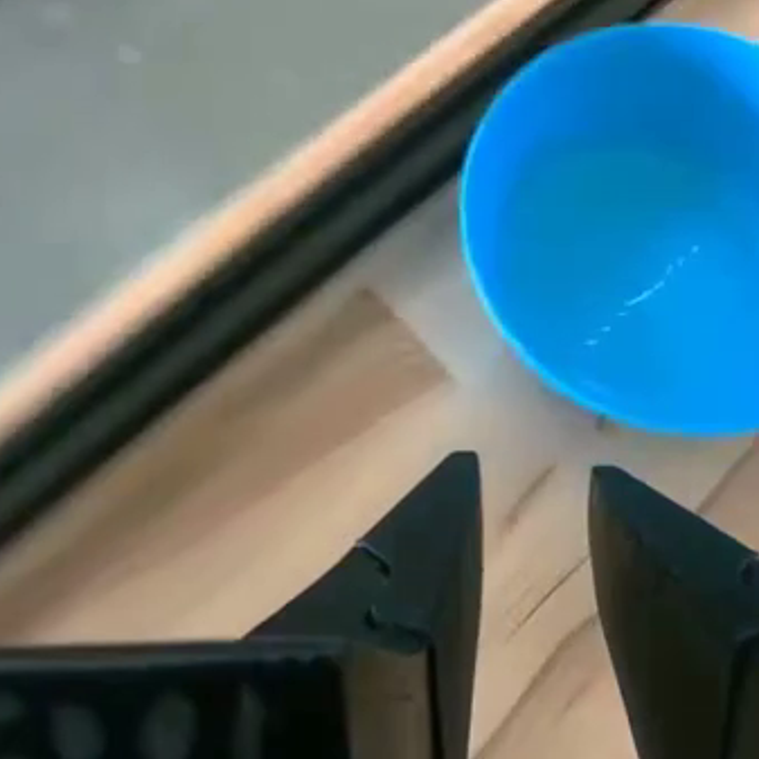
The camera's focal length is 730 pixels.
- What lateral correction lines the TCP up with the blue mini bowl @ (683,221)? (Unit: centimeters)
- 5.7 centimeters to the right
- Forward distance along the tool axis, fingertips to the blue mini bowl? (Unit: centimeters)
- 13.9 centimeters
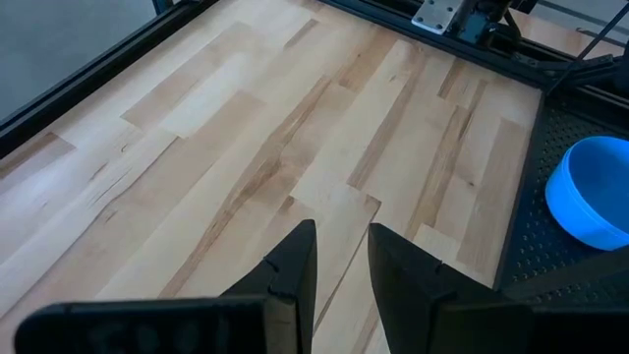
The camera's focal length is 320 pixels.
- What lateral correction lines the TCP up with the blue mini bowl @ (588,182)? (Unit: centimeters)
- 29.5 centimeters to the right
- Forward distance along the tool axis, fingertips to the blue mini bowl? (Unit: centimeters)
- 23.8 centimeters
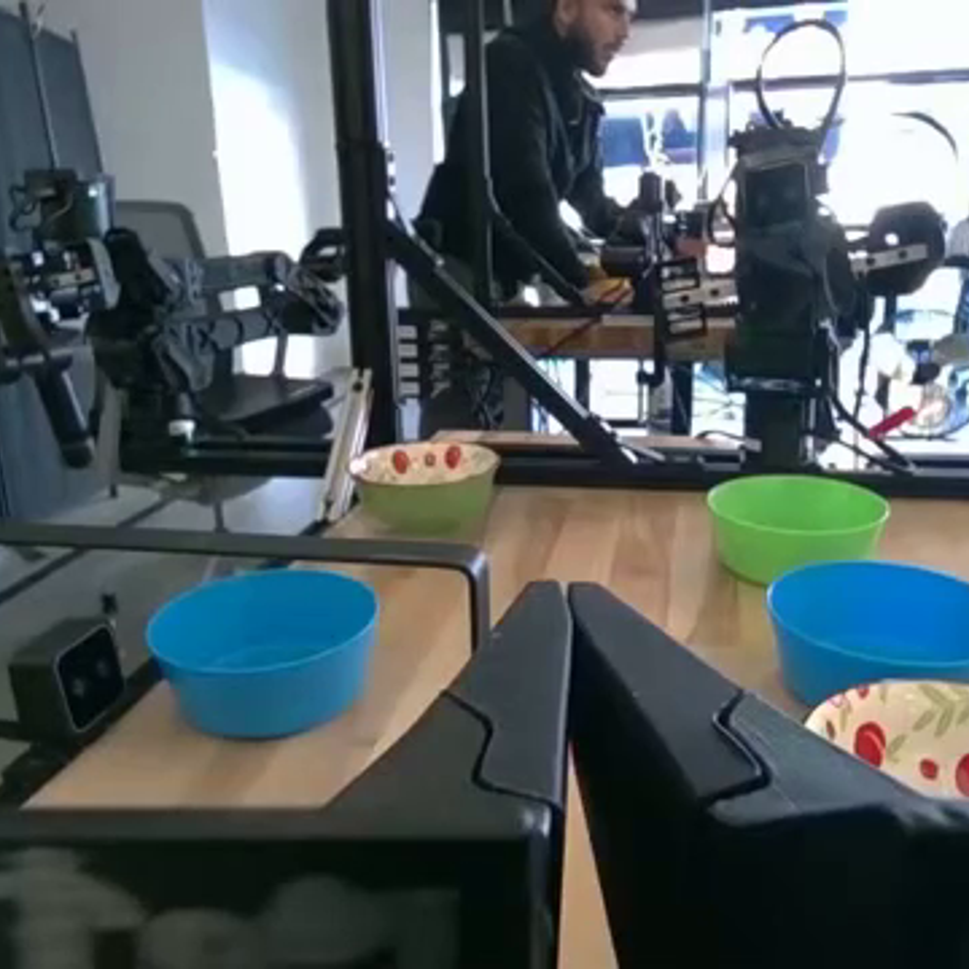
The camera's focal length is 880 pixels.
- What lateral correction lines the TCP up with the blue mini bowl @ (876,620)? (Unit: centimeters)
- 19.9 centimeters to the right
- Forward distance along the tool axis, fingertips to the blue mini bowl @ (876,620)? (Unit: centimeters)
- 33.5 centimeters
